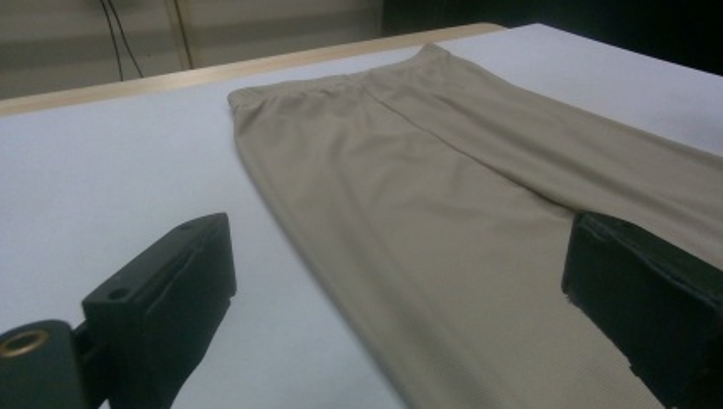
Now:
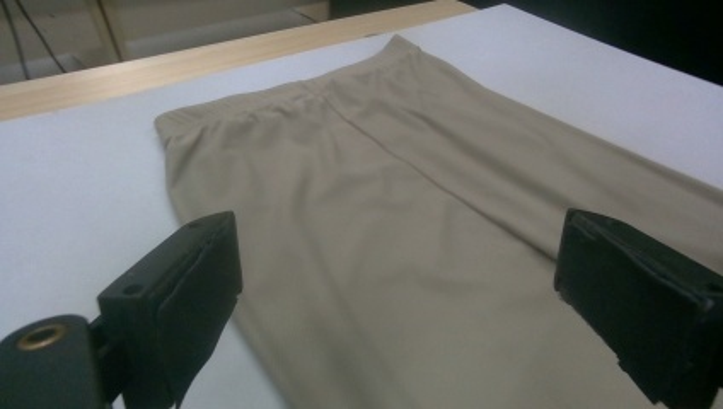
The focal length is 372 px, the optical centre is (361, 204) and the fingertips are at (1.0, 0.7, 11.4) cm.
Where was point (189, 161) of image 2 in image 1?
[252, 121]
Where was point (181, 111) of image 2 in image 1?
[248, 89]
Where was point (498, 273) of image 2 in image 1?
[499, 208]
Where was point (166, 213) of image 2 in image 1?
[231, 155]
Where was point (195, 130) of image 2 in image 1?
[257, 101]
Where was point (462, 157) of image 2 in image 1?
[478, 129]
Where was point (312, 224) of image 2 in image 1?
[344, 167]
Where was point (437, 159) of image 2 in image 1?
[455, 130]
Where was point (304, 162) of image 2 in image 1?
[341, 127]
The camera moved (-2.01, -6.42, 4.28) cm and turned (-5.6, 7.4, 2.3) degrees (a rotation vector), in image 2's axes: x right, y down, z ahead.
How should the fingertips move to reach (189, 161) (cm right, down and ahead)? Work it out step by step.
In image 1: (252, 121)
Lens distortion: small
Corrected for the turn = (252, 121) rotated by (5.6, -7.4, -2.3) degrees = (189, 82)
Disparity in y = 82 - 161 = -79 px
Pixels from centre = 82 - 204 = -122 px
Depth = (focal length * move down - pixels from centre * move ahead) / disparity = (372 * (-6.42) - (-122) * 4.28) / (-79) = (-2388.24 - (-522.16)) / (-79) = -1866.08 / (-79) = 23.6 cm
Right of the camera ~ -11.1 cm
Down from the camera ~ -2.8 cm
From the fingertips = (right, down, depth) - fingertips = (-11.1, -2.8, 23.6) - (1.0, 0.7, 11.4) = (-12.1, -3.5, 12.2) cm
Between the fingers? no
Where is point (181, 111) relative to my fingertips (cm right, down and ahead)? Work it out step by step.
In image 1: (248, 89)
Lens distortion: small
Corrected for the turn = (248, 89) rotated by (5.6, -7.4, -2.3) degrees = (182, 47)
Disparity in y = 47 - 111 = -64 px
Pixels from centre = 47 - 204 = -157 px
Depth = (focal length * move down - pixels from centre * move ahead) / disparity = (372 * (-6.42) - (-157) * 4.28) / (-64) = (-2388.24 - (-671.96)) / (-64) = -1716.28 / (-64) = 26.8 cm
Right of the camera ~ -13.2 cm
Down from the camera ~ -6.8 cm
From the fingertips = (right, down, depth) - fingertips = (-13.2, -6.8, 26.8) - (1.0, 0.7, 11.4) = (-14.2, -7.5, 15.4) cm
Between the fingers? no
